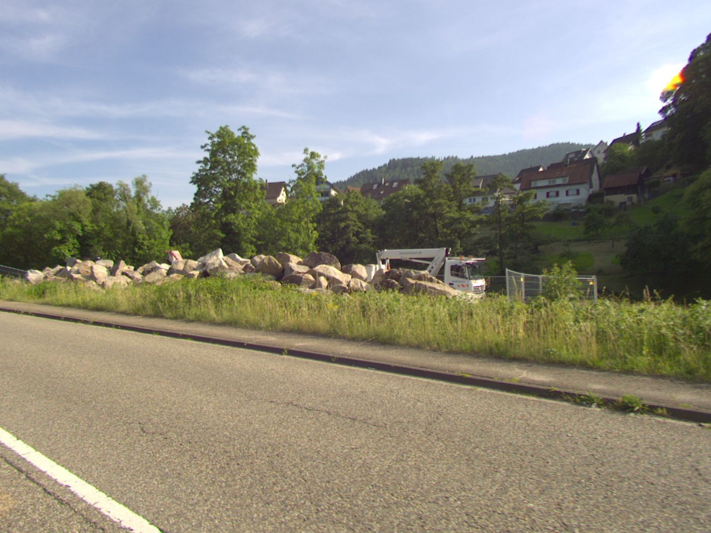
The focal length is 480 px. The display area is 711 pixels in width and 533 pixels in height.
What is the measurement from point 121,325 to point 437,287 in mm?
8068

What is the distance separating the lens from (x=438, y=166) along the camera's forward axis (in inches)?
2920

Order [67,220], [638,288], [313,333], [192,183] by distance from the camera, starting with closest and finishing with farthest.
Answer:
[313,333]
[192,183]
[67,220]
[638,288]

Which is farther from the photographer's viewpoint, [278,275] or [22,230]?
[22,230]

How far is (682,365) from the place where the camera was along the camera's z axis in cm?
617

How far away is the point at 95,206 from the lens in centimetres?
5084

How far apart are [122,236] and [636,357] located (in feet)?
172

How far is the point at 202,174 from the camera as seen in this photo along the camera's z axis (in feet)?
134

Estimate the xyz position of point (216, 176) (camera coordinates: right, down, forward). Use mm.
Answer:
(-13154, -8253, 44257)

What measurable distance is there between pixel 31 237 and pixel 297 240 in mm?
32259

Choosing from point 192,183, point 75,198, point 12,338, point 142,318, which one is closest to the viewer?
point 12,338

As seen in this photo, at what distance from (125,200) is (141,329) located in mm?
43182

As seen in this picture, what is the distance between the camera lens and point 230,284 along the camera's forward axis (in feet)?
49.5

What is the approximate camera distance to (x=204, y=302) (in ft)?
40.6

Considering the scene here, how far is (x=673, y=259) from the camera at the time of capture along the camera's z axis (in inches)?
2605

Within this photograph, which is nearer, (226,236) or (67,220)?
(226,236)

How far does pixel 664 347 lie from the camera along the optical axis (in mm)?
6683

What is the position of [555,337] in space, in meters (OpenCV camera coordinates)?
(2.84, 0.98, 7.14)

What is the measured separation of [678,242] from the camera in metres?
67.1

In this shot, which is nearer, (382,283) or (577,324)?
(577,324)

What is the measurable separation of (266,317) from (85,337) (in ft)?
13.1

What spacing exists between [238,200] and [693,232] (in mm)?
64015

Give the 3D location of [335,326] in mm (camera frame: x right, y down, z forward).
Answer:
(-398, 1106, 9186)
